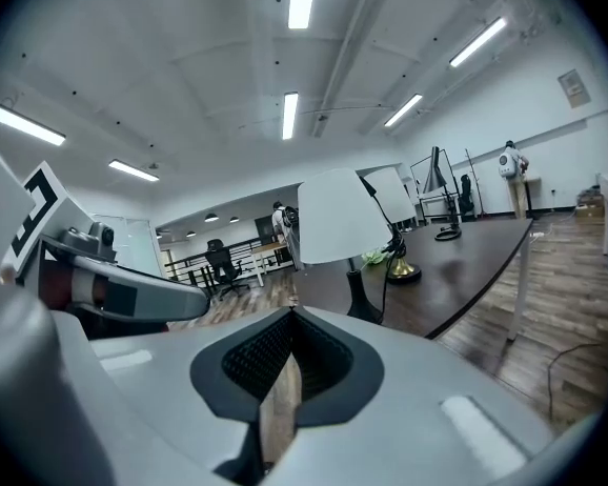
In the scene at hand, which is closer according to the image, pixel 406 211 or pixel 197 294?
pixel 197 294

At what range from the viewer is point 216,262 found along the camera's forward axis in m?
2.601

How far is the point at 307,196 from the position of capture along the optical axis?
0.337 meters

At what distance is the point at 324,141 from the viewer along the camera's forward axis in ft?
12.069

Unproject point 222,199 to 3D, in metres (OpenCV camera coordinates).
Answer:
(-1.970, -1.045, 3.496)

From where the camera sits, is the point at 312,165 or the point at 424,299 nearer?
the point at 424,299

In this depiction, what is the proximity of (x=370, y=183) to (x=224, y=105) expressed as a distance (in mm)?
3058

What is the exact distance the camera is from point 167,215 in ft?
10.887

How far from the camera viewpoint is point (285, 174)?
3643 mm

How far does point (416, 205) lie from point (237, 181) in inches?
191.00

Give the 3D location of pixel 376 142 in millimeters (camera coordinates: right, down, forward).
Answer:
(2103, -2860, 3889)

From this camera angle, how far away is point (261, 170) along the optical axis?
139.59 inches

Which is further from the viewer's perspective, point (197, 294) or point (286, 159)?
point (286, 159)

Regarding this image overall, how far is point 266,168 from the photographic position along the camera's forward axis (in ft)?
11.672

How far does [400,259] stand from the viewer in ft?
1.595

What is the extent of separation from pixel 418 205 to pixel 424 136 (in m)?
1.857

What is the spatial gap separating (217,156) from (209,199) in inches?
43.64

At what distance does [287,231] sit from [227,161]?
2.570 metres

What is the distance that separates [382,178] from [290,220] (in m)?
1.930

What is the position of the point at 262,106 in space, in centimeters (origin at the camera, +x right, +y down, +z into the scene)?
(-74.5, -249.1, 229.1)

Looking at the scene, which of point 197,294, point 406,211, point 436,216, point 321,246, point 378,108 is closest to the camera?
point 197,294

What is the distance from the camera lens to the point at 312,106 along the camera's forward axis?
259.7cm

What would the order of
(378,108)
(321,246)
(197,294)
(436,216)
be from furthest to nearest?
1. (436,216)
2. (378,108)
3. (321,246)
4. (197,294)
